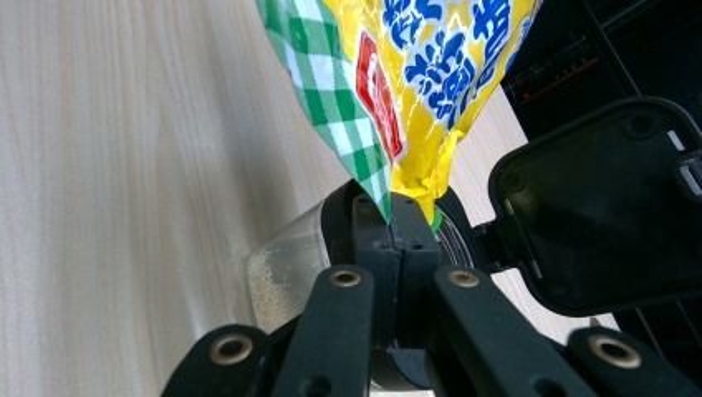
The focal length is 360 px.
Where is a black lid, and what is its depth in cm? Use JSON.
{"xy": [595, 191], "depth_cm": 14.1}
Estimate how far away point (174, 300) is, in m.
0.148
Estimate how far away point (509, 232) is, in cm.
16.1
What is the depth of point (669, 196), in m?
0.126
